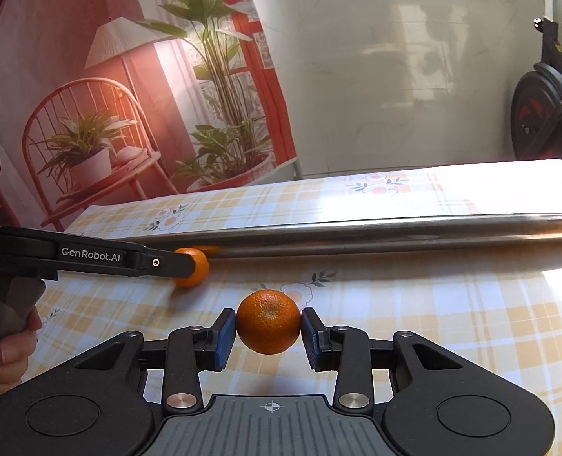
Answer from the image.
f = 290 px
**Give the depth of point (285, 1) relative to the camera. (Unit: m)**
0.934 m

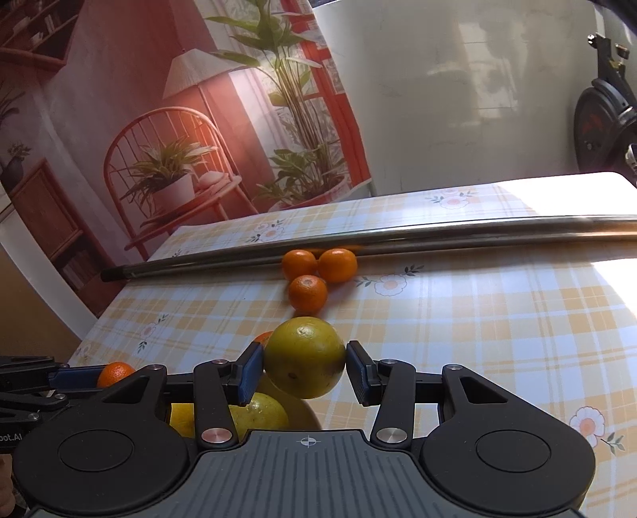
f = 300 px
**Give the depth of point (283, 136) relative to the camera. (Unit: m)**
0.955 m

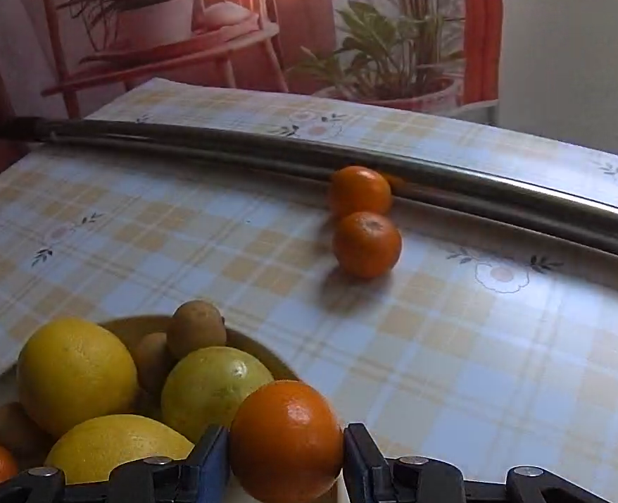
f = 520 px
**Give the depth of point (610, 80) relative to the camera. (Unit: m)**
1.142 m

